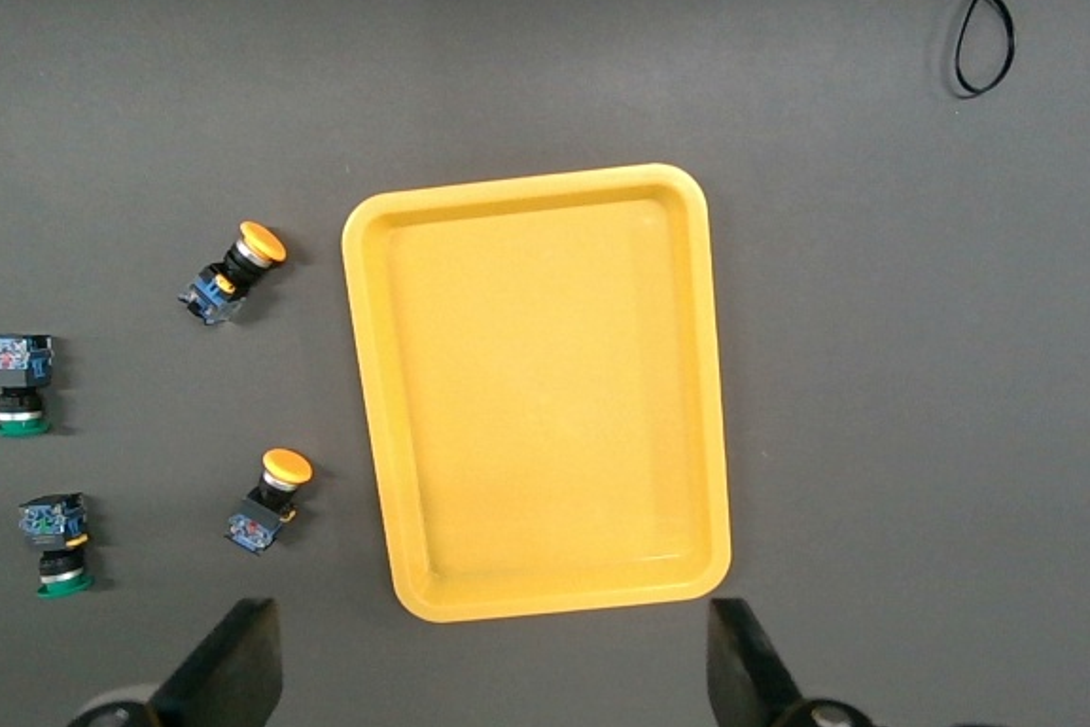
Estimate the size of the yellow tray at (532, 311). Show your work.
True size ≈ 32.8 cm
Edges: (519, 180), (566, 609)
Apparent size = √((566 − 519)² + (609 − 180)²) = 432 px
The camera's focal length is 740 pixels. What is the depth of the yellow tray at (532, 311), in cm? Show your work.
Distance from the camera = focal length × true size ÷ apparent size = 740 × 32.8 ÷ 432 = 56.2 cm
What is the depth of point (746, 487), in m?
0.58
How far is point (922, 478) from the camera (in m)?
0.58
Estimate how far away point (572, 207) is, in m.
0.55
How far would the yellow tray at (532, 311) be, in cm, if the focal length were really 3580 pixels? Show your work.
Distance from the camera = focal length × true size ÷ apparent size = 3580 × 32.8 ÷ 432 = 271.8 cm
